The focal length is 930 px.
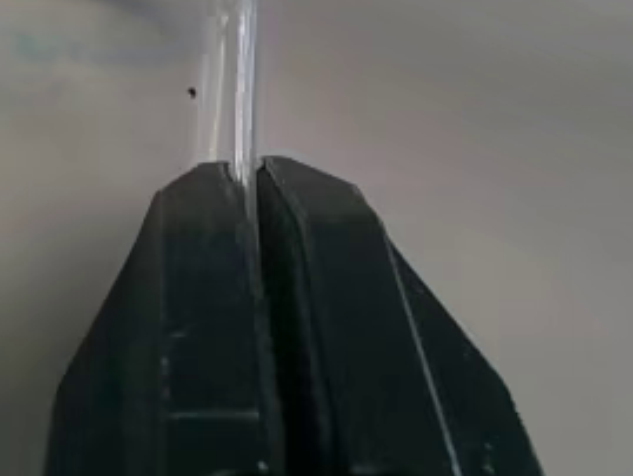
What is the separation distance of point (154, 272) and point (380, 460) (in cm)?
2.2

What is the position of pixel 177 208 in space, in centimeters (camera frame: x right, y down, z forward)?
(-1.2, -0.3, 7.8)

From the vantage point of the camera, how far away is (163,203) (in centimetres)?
8.0

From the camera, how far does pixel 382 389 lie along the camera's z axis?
0.213 ft

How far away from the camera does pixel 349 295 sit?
0.232 feet

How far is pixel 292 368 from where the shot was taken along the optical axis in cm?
6.9

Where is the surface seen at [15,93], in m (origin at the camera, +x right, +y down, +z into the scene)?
(-0.042, -0.020, 0.125)

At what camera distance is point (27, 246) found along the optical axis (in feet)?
0.37

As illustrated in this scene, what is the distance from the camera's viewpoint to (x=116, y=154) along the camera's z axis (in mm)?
124

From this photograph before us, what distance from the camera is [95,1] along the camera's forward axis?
0.452ft

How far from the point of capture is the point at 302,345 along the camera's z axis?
0.07 m

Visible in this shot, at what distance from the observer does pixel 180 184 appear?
0.08m

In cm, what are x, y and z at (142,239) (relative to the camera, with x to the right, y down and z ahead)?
(-1.4, 0.0, 7.6)
